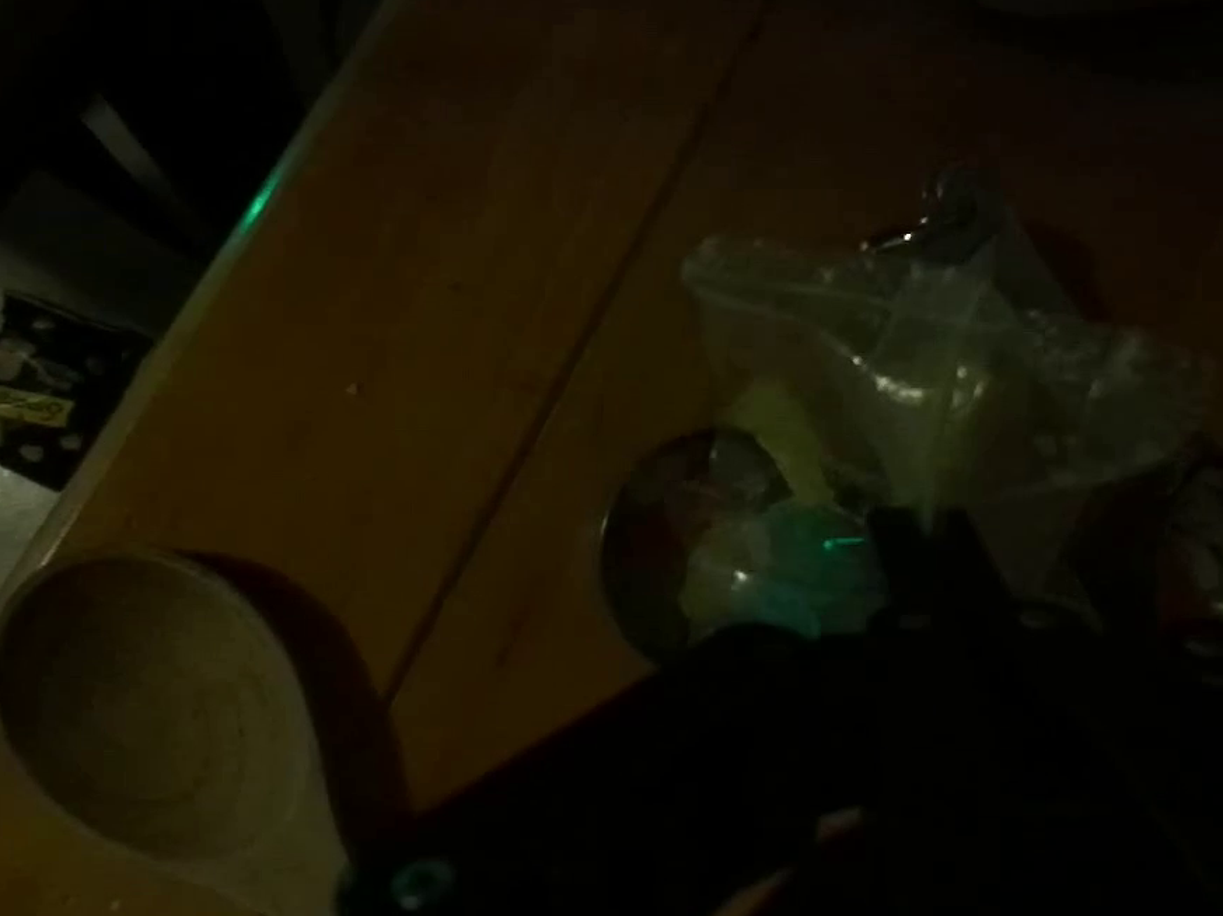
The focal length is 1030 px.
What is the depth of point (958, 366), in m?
0.171
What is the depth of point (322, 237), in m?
0.254
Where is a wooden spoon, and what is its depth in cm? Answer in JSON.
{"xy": [154, 722], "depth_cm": 22.7}
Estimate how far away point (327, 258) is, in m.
0.253
